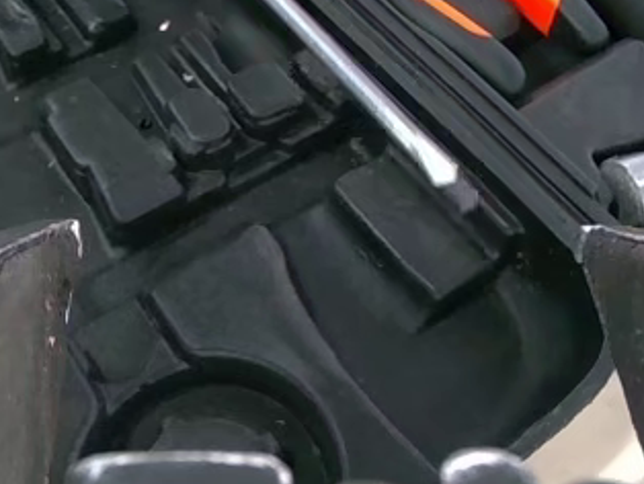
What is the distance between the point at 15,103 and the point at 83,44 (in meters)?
0.03

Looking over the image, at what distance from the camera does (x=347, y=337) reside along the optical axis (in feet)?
0.66

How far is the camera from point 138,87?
0.25 m

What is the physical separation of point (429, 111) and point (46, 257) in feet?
0.51

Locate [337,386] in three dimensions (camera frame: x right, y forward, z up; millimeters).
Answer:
(4, 187, -33)

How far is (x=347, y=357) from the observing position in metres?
0.20

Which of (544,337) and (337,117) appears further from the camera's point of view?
(337,117)

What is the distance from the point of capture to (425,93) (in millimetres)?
230

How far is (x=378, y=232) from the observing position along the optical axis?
21.4cm

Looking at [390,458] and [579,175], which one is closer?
[390,458]

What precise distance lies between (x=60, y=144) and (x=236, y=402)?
0.09m

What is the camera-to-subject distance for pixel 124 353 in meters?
0.20

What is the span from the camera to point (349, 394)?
187 mm

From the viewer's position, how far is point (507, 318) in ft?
0.68

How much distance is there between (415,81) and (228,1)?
68mm

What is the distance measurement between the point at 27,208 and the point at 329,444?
11.4cm

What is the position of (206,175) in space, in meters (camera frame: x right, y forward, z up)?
(-0.032, 0.226, 0.019)

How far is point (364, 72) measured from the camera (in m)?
0.24

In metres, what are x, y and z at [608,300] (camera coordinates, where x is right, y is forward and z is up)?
(0.035, 0.100, -0.007)

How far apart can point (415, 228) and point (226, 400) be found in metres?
0.07

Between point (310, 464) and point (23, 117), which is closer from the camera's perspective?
point (310, 464)
